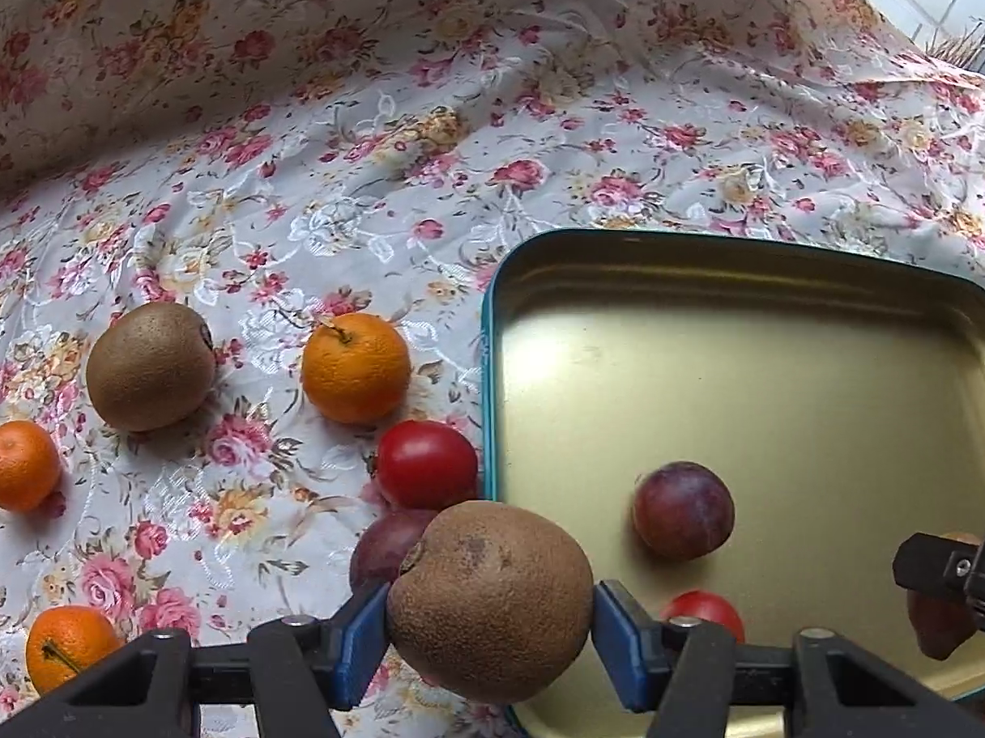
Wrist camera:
[request] Let me know the depth of the plum at (682, 514).
[reply] 20.3 cm
[request] How broad is the plum at (682, 514)?
[reply] 3.6 cm
[request] If you measured from the camera, would the gold tray or the red tomato at (425, 467) be closer?
[reply] the red tomato
[request] how wide would u say the red tomato at (425, 467) is
[reply] 3.6 cm
